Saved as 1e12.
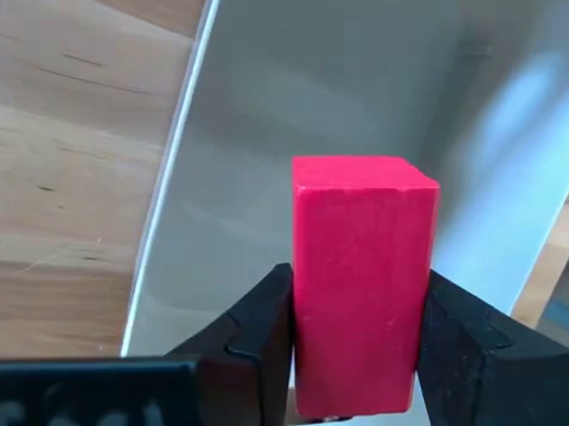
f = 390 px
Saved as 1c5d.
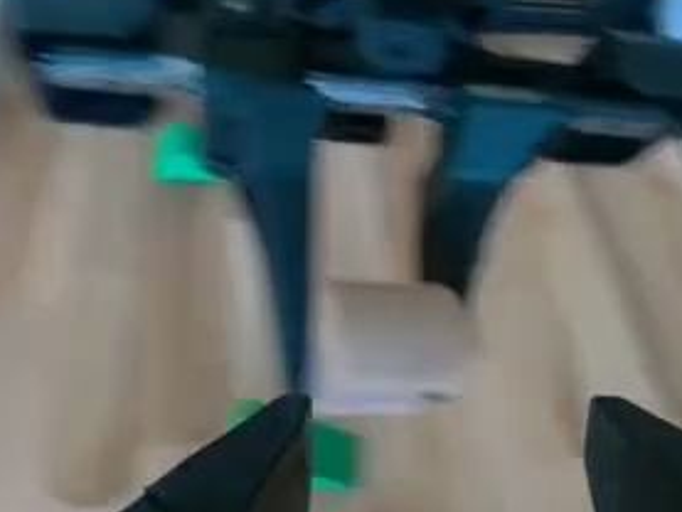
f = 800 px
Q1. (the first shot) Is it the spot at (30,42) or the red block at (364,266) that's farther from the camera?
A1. The spot at (30,42) is further.

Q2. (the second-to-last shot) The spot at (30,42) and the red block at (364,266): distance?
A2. Looks like 5 inches.

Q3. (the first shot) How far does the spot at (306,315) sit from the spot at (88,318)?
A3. Roughly 5 inches.

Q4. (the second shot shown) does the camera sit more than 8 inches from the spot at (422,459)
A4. yes

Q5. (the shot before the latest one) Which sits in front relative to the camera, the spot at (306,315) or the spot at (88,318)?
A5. That would be the spot at (306,315).

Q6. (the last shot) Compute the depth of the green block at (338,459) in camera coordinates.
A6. That's 14 inches.

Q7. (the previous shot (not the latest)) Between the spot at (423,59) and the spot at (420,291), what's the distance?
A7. Best guess: 6 inches.

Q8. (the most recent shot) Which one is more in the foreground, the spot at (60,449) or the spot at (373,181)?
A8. That would be the spot at (60,449).

